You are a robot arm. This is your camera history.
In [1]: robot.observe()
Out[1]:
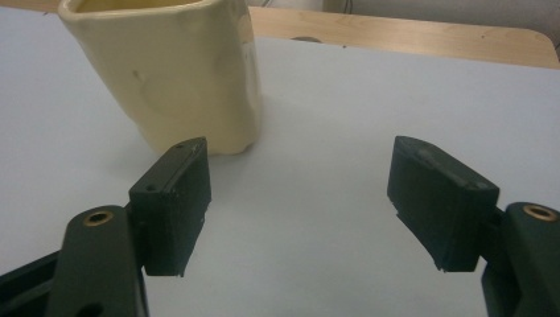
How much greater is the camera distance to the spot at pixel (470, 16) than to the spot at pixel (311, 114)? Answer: 1296 mm.
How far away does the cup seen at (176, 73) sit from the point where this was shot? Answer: 147 mm.
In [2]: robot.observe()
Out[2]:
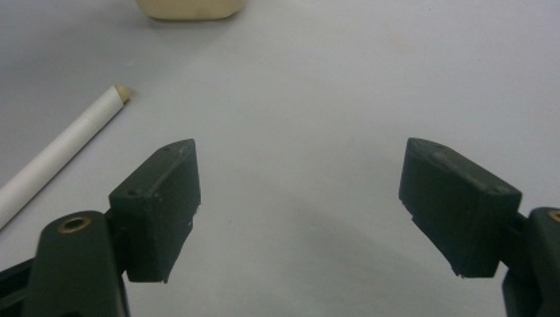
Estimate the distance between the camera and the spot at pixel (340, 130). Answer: 170 mm.
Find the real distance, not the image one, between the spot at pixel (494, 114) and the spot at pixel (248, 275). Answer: 173 mm.
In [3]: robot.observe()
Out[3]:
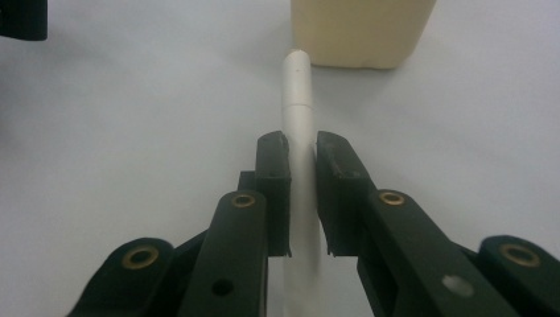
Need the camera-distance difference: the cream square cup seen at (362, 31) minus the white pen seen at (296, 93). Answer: 65 mm.
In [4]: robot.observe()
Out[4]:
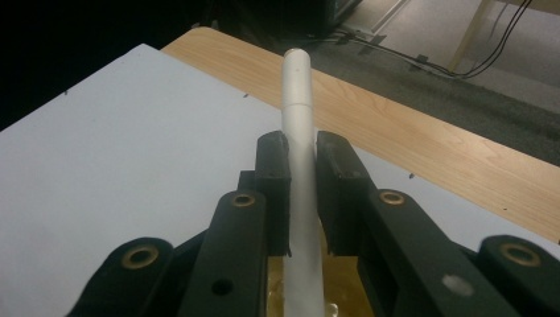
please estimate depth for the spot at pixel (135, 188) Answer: 275 mm.
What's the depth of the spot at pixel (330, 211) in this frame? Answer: 84 mm.
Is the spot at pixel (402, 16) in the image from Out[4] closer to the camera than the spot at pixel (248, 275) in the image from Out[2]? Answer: No.
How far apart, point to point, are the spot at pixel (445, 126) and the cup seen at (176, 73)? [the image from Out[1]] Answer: 190 mm.
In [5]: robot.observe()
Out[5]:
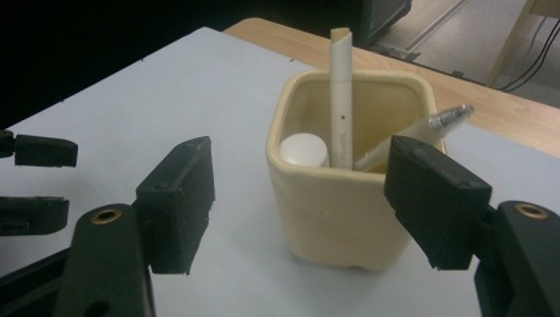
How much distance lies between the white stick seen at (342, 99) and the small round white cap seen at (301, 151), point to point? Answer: 47 mm.
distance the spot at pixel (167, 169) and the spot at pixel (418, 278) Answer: 188 mm.
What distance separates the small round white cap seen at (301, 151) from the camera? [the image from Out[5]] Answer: 140 mm.
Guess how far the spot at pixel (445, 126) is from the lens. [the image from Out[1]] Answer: 214 mm.
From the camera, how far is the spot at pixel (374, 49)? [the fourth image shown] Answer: 1465 mm.
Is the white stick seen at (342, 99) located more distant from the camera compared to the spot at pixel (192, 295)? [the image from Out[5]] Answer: No.
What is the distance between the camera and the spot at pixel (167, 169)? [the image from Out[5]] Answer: 77 mm.
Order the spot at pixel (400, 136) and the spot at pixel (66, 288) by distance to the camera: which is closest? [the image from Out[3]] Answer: The spot at pixel (66, 288).
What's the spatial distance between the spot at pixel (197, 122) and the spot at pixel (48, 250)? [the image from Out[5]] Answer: 179 mm.
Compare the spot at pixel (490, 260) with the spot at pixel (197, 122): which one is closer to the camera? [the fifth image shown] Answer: The spot at pixel (490, 260).
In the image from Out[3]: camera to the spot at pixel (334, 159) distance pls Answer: 86 mm.
